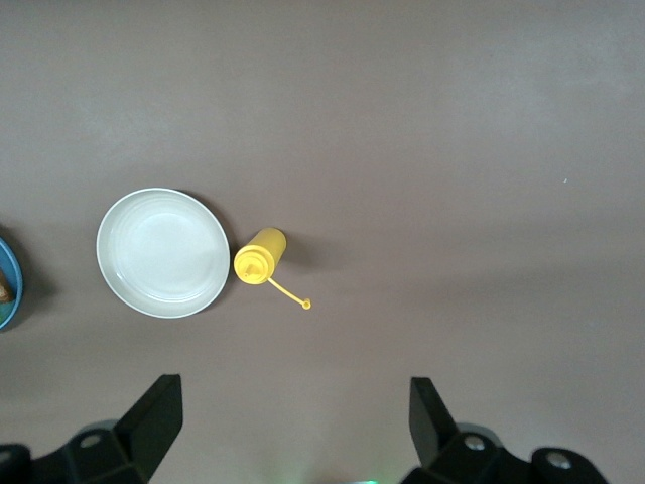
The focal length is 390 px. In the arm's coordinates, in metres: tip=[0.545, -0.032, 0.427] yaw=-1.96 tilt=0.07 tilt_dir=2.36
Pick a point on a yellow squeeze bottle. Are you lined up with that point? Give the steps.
Yellow squeeze bottle: pixel (256, 261)
Spot straight below the gripper: (322, 230)
Error right in the picture ≈ -0.071 m
Error up in the picture ≈ -0.011 m
Picture right, in the arm's axes = (cos(yaw), sin(yaw)) = (cos(-1.96), sin(-1.96)) = (-0.379, -0.925)
Picture up, in the arm's axes = (-sin(yaw), cos(yaw)) = (0.925, -0.379)
Move = error right · picture right + error up · picture up = -0.071 · (-0.379, -0.925) + (-0.011) · (0.925, -0.379) = (0.017, 0.070) m
Target = tip + move = (0.545, -0.032) + (0.017, 0.070) = (0.562, 0.038) m
Length of the move = √(0.017² + 0.070²) = 0.072 m
Lined up (within 0.02 m)? 0.072 ≥ 0.02, so no
